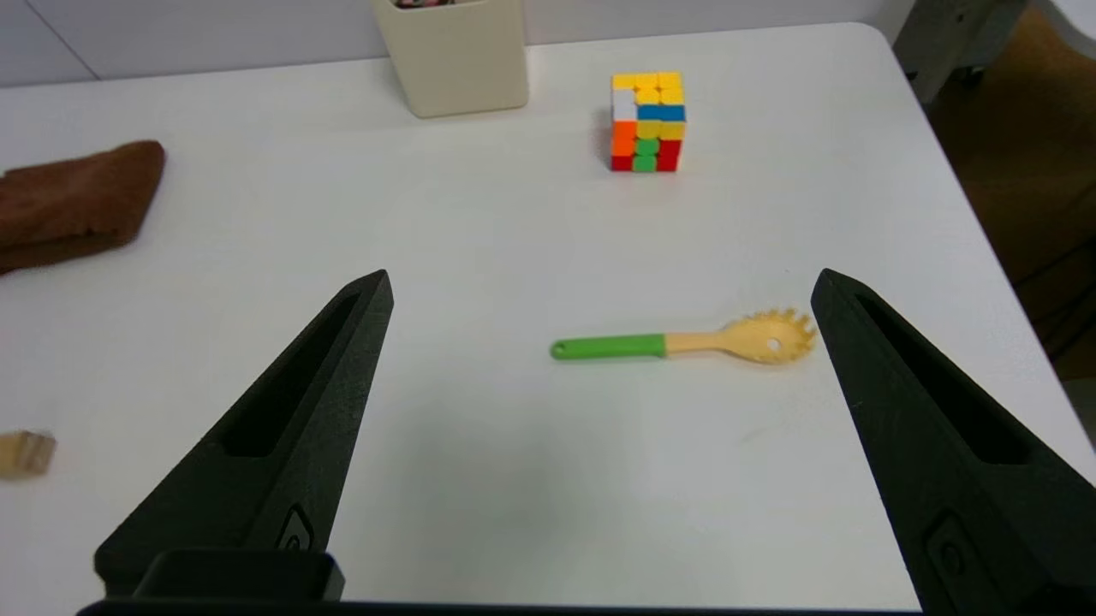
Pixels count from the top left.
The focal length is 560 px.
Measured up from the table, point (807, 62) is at 0.0 centimetres.
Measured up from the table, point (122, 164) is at 3.2 centimetres.
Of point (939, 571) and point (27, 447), point (939, 571) is higher.
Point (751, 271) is 0.0 centimetres above the table.
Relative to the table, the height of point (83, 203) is 3.8 centimetres.
